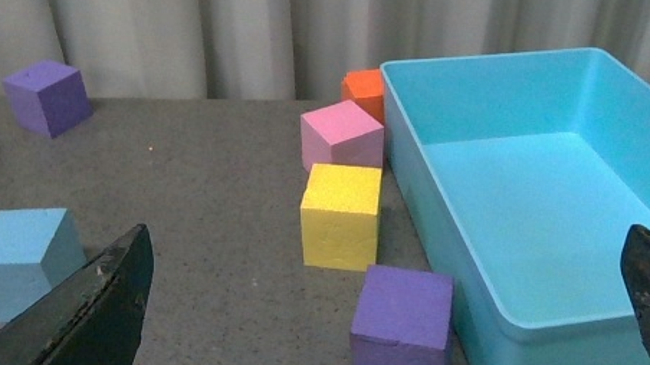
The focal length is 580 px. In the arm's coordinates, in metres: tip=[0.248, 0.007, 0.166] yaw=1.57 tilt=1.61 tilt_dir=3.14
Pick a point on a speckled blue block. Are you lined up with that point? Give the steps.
Speckled blue block: pixel (22, 252)
Going straight down, the gripper lands: below the picture
Gap right in the picture ≈ -0.229 m
Gap up in the picture ≈ 0.228 m
Picture right, in the arm's axes = (cos(yaw), sin(yaw)) = (cos(1.57), sin(1.57)) = (0.001, 1.000)
Picture up, in the arm's axes = (-sin(yaw), cos(yaw)) = (-1.000, 0.001)
Move = gap right * picture right + gap up * picture up = -0.229 * (0.001, 1.000) + 0.228 * (-1.000, 0.001) = (-0.228, -0.229) m
Target = tip + move = (0.248, 0.007) + (-0.228, -0.229) = (0.020, -0.222) m
Length of the move = sqrt((-0.228)^2 + (-0.229)^2) = 0.323 m
Lined up (within 0.02 m)? 0.323 >= 0.02, so no
